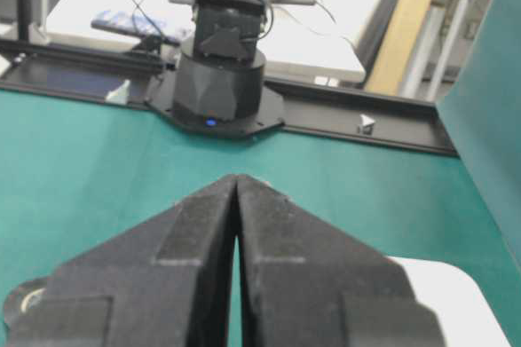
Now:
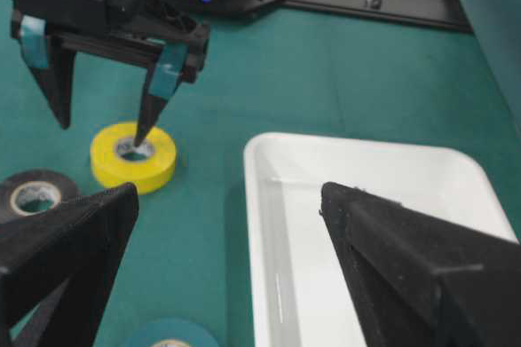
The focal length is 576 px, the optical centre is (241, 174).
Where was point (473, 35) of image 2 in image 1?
[459, 159]
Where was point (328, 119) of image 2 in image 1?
hidden
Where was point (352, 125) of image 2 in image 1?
hidden
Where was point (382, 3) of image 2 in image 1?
[374, 130]
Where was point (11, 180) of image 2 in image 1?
[23, 287]
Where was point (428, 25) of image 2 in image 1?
[416, 149]
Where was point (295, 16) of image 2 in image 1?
[292, 140]
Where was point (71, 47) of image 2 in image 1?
moved
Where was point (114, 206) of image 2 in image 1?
on the gripper
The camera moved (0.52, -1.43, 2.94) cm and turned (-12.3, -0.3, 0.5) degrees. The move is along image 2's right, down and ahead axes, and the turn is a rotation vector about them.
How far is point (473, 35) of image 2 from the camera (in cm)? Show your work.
In image 1: (459, 159)
Lens distortion: small
Corrected for the turn = (459, 159) rotated by (12.3, 0.3, -0.5) degrees = (468, 30)
Shift in x = 468 − 473 = -5 px, too small to triangulate
Estimated depth ≈ 79.6 cm
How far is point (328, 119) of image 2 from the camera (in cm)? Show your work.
In image 1: hidden, so can't triangulate
Estimated depth ≈ 60.4 cm
